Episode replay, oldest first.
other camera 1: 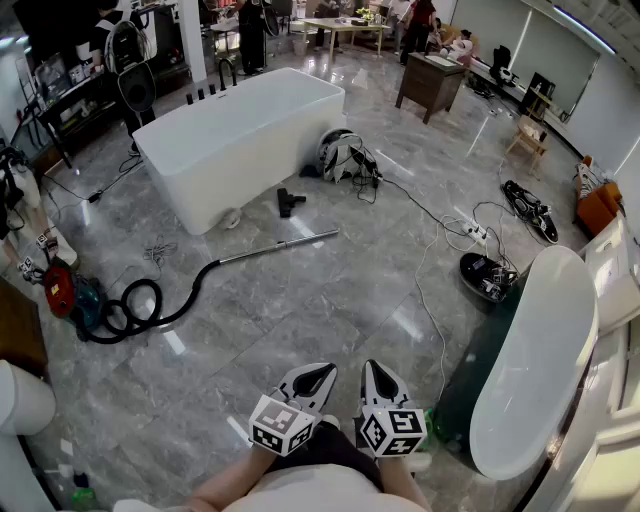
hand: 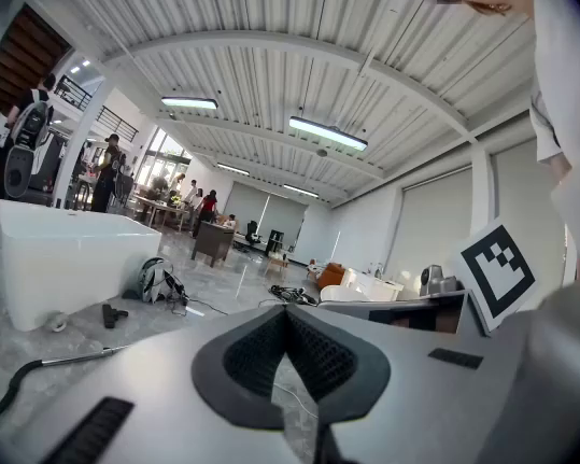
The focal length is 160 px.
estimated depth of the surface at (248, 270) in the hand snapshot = 3.43 m
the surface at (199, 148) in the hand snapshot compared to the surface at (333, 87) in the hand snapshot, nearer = the surface at (333, 87) in the hand snapshot
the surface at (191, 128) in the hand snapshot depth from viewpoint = 3.45 m
